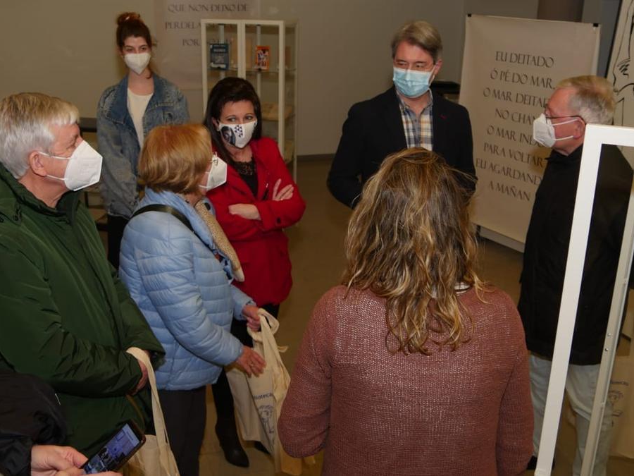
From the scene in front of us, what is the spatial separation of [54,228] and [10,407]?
57 centimetres

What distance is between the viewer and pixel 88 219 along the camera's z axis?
222 cm

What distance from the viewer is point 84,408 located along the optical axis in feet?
6.85

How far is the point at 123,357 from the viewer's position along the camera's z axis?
82.2 inches

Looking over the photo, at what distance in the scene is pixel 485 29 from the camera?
5.41 metres

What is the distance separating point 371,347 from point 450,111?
6.30ft

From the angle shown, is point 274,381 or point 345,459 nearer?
point 345,459

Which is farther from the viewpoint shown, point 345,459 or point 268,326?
point 268,326

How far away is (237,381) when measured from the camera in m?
2.87

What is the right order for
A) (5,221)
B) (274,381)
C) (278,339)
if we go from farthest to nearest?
(278,339), (274,381), (5,221)

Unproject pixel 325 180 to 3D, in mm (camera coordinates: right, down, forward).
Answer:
(92, -654, 8014)

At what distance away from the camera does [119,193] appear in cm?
394

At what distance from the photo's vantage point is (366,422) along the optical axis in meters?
1.56

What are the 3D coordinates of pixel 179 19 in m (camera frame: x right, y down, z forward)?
(-1.46, -2.32, 7.37)

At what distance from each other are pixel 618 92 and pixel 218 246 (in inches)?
118

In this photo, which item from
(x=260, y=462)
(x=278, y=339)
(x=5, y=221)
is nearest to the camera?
(x=5, y=221)

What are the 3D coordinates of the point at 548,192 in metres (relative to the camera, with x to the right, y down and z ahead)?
(0.92, -0.18, 2.81)

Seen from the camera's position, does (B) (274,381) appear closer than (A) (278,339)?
Yes

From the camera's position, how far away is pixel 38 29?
699cm

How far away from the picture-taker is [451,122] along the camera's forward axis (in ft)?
10.4

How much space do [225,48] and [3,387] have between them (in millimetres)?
4755

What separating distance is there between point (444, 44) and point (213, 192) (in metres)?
6.77

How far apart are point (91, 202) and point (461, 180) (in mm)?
4787
